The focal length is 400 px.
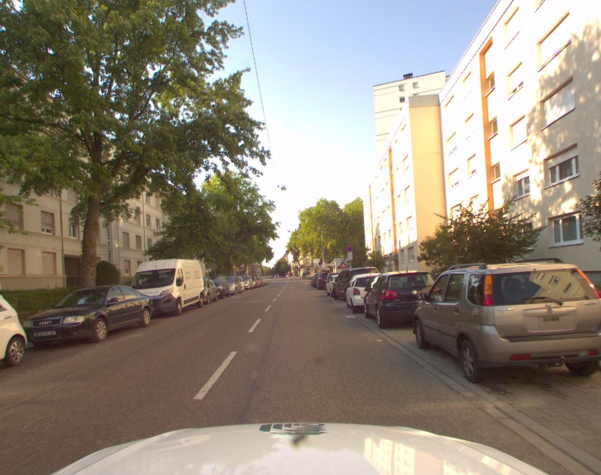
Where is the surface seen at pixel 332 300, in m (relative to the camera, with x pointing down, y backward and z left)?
(3.51, -21.99, -1.71)

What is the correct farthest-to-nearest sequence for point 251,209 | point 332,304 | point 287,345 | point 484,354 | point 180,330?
point 251,209 > point 332,304 > point 180,330 > point 287,345 > point 484,354

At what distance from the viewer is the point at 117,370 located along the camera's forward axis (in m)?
6.02

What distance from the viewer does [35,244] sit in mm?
27594

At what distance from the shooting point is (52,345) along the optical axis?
373 inches

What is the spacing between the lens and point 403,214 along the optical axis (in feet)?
129

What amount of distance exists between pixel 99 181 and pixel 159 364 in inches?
715

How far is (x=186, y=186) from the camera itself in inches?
865

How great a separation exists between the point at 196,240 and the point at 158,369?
32.0 m

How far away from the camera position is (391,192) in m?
45.5

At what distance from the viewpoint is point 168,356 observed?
7.16 m

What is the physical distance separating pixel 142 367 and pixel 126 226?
135 feet

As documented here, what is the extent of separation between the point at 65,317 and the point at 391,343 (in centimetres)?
762

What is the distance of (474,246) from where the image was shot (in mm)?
19755

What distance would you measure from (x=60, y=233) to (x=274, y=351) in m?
29.8

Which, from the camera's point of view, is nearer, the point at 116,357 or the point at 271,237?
the point at 116,357

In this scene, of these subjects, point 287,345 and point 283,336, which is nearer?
point 287,345

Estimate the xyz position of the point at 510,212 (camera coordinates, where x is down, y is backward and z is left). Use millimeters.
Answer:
(-1124, -19157, -9745)

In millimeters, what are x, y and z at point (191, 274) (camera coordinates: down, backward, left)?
(1731, -18707, 5244)

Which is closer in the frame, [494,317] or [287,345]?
[494,317]

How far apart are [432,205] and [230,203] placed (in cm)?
3261

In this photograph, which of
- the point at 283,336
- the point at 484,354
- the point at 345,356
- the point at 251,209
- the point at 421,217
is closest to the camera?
the point at 484,354

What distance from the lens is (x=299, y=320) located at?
41.6 ft
